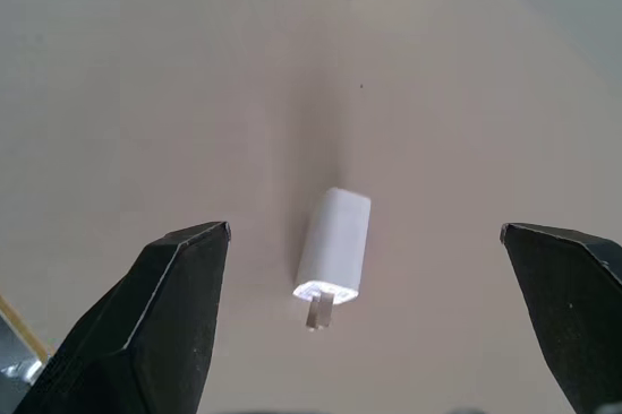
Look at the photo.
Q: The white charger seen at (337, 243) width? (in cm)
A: around 3.0 cm
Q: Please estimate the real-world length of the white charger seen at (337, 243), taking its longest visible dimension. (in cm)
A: around 6.6 cm
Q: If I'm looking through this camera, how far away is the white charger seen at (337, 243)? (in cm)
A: around 21.0 cm
